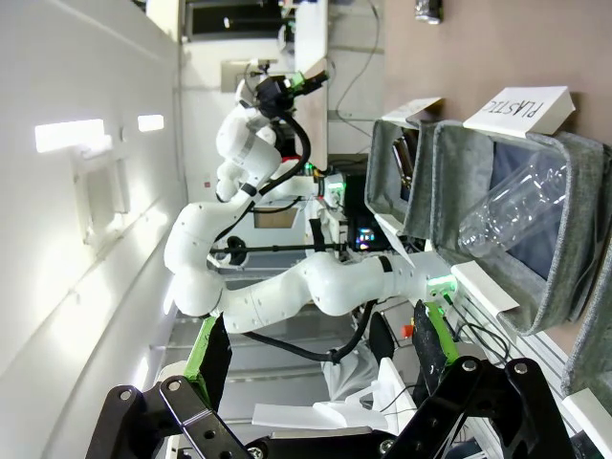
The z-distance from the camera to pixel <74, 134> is 7.1 ft.
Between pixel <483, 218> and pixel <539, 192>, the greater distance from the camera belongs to pixel <483, 218>.
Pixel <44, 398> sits 4.9 ft from the camera.
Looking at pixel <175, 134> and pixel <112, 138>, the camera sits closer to pixel <112, 138>.
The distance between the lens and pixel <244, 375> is 11.9 ft.
